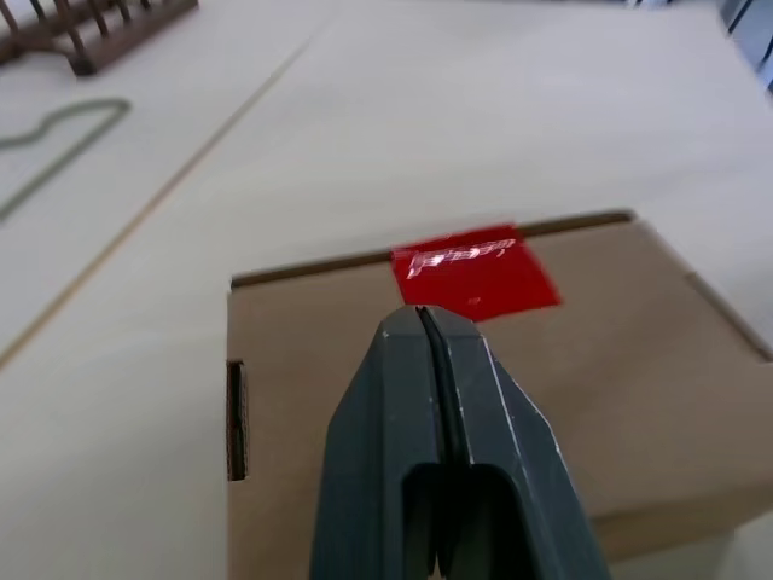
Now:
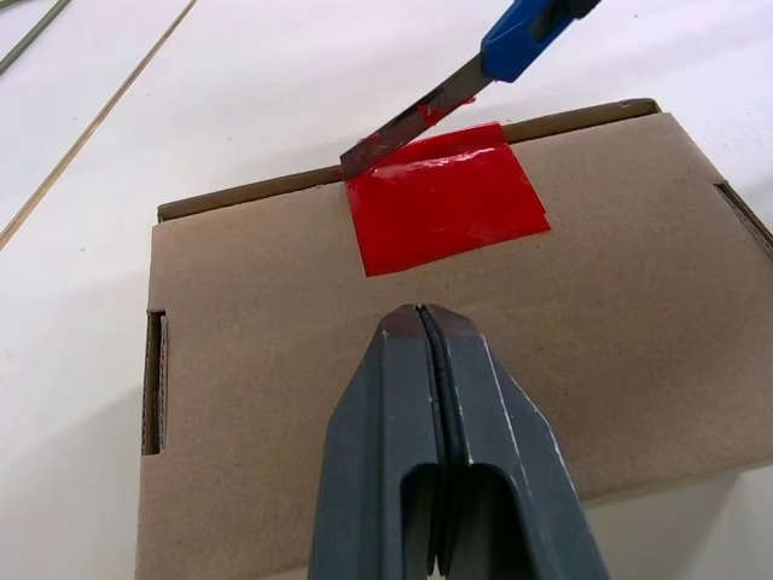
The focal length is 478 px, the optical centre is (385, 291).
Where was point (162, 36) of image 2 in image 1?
[198, 146]
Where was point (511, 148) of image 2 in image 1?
[524, 240]
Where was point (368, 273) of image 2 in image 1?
hidden
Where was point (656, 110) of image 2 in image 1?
[635, 217]
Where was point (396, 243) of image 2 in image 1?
hidden
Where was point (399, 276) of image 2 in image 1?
hidden
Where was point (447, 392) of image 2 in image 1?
on the gripper
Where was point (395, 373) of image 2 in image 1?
on the gripper
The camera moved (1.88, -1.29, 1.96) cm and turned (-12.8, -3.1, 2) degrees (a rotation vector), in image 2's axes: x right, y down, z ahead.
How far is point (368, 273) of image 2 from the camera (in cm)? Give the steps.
Same point in image 1: hidden, so can't triangulate
Depth by eye ≈ 11.5 cm
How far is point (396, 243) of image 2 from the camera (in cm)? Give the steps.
Same point in image 1: hidden, so can't triangulate
Depth by eye ≈ 11.9 cm
